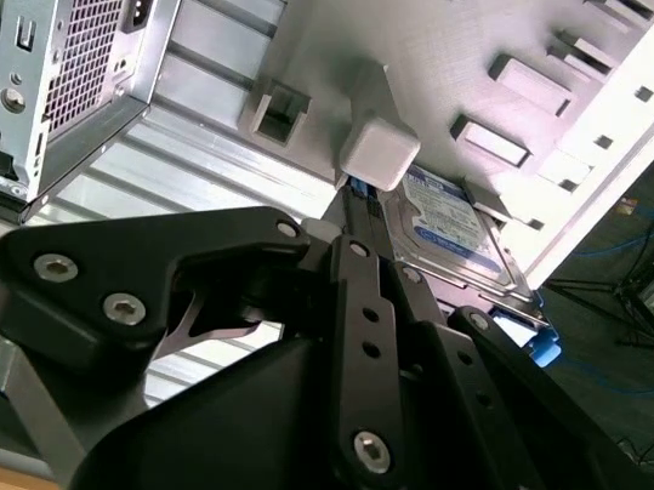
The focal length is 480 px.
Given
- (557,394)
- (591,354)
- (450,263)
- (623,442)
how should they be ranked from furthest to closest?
(623,442)
(591,354)
(450,263)
(557,394)

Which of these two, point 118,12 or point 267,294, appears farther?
point 118,12

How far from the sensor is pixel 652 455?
72.26 inches

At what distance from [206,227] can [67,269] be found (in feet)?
0.11

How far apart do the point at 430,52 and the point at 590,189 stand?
6.81 inches

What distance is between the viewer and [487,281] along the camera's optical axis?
25.6 cm

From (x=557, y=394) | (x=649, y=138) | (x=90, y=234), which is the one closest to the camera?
(x=90, y=234)

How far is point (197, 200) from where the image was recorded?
0.39 meters

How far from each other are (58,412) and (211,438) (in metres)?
0.02

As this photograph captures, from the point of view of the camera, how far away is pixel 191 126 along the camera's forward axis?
359 mm

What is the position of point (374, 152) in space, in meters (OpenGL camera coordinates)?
(0.021, 0.041, -0.214)

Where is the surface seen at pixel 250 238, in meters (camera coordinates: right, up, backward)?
(-0.017, 0.001, -0.106)

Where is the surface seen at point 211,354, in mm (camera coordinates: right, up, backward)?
(-116, -111, -482)

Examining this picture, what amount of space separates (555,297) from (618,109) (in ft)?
3.99

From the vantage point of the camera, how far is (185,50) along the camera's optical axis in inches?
13.03

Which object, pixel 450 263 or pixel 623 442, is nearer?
pixel 450 263

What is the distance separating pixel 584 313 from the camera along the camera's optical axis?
1.46 m

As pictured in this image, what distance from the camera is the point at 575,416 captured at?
100 millimetres

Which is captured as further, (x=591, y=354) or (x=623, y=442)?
(x=623, y=442)

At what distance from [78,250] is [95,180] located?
341 mm

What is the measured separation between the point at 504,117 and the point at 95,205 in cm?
32.9

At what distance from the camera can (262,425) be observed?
0.07 m

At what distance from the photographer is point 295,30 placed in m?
0.32
